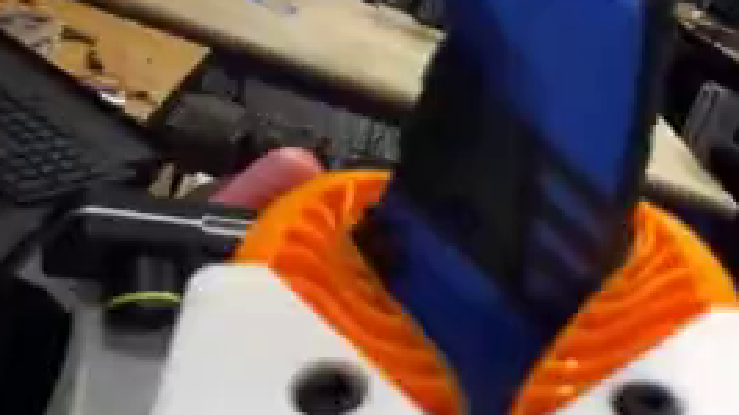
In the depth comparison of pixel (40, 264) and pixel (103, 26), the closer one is pixel (40, 264).
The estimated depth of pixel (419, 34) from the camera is 299 cm.
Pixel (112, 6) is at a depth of 220 cm.
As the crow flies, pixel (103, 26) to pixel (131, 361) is 175 cm.
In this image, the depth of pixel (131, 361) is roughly 27 cm.
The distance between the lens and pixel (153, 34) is 199 cm.
